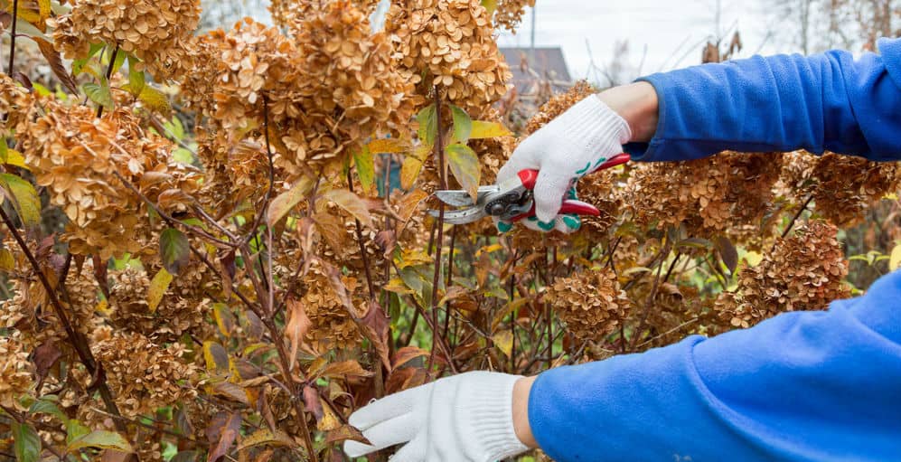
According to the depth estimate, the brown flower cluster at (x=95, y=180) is 824 mm from the camera.
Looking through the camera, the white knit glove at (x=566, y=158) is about 1042 mm away.
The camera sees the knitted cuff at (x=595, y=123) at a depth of 1067 mm.
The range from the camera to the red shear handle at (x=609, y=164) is 1093 mm.
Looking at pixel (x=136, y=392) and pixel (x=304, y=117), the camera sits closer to pixel (x=304, y=117).
